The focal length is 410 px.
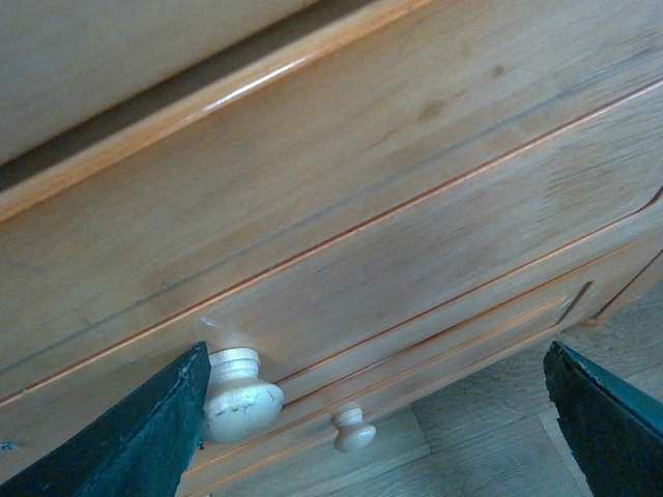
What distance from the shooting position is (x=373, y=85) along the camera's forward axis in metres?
0.06

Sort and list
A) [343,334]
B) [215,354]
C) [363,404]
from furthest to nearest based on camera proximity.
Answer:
[363,404] → [343,334] → [215,354]

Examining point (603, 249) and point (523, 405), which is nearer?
point (603, 249)

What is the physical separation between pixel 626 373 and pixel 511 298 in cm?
31.5

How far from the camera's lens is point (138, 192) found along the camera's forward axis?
2.38 inches

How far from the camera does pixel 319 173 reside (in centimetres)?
6.8

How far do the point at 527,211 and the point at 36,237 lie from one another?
0.10 m

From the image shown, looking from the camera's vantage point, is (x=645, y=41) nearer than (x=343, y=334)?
Yes

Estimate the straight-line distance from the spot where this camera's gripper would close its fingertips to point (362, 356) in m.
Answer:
0.05

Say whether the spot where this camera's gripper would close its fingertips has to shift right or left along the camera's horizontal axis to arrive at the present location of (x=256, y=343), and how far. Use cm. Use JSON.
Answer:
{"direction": "left", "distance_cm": 2.8}

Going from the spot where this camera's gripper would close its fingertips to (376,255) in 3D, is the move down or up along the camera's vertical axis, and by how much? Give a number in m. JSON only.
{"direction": "up", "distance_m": 0.022}

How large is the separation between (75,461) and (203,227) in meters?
0.04

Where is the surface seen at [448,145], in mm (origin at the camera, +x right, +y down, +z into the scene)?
(21, -19, 73)

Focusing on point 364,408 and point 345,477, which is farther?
point 345,477

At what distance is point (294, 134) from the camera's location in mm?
62

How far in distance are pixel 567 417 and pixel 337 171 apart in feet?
0.24

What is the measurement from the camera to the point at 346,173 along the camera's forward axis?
0.07 metres

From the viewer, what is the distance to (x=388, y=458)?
0.40 meters

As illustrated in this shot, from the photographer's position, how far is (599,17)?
0.204 ft

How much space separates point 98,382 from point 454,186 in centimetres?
9.2

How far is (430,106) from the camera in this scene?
66 mm

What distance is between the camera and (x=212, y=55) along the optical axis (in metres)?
0.05

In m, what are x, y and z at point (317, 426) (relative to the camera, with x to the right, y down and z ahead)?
(-0.008, 0.091, 0.217)

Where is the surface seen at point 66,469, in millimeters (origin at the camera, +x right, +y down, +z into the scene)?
(-39, 32, 60)

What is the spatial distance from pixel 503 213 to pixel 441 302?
4.5cm

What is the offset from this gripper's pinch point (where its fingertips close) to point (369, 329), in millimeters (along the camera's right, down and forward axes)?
(4, 2, 30)

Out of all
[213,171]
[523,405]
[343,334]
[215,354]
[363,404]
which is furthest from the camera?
[523,405]
